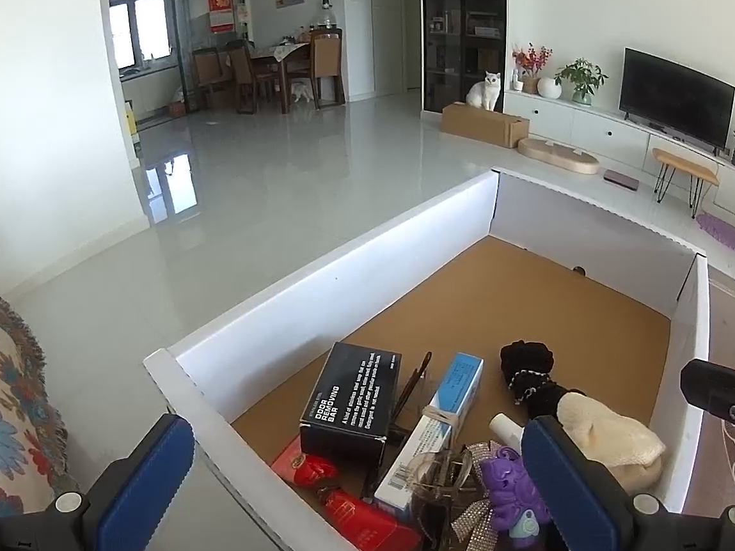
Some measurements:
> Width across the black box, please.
About 0.059 m
